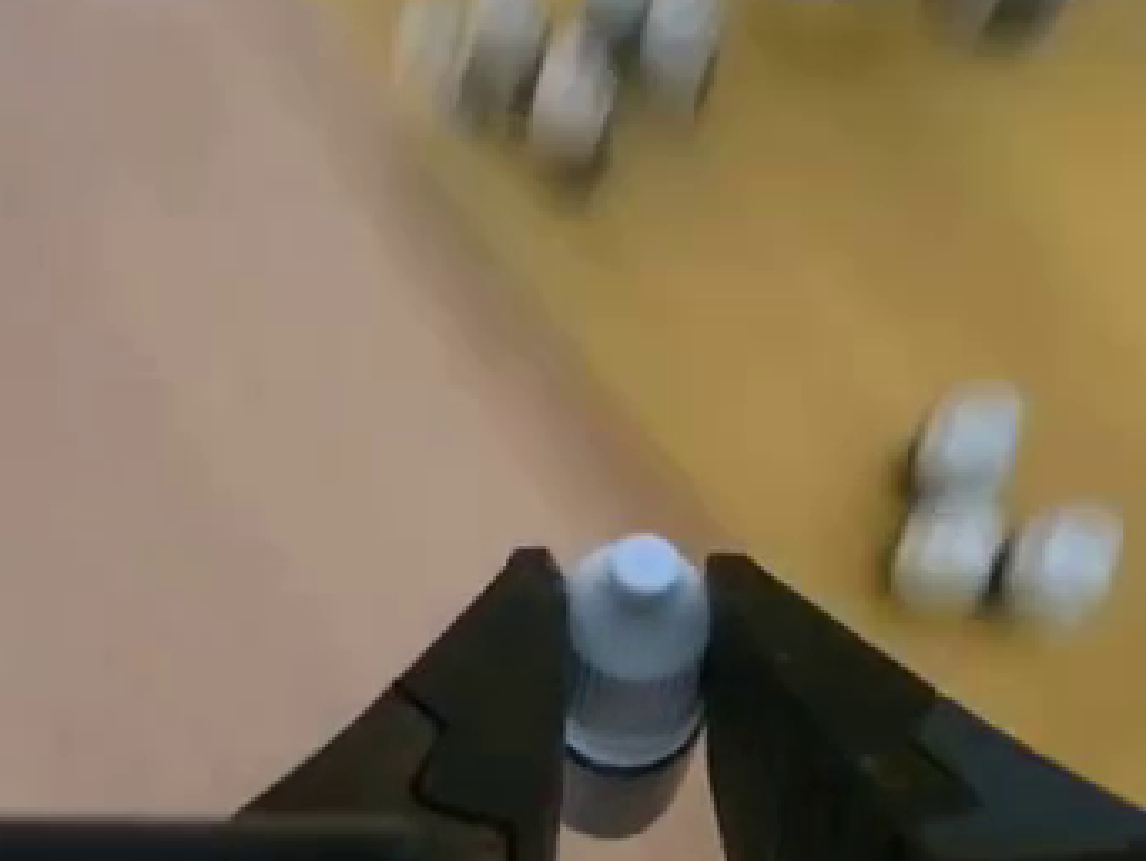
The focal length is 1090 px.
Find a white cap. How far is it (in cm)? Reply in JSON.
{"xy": [641, 601], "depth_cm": 9.4}
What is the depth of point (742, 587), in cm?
9.7
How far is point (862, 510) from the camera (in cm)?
25.9
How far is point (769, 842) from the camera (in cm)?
8.3
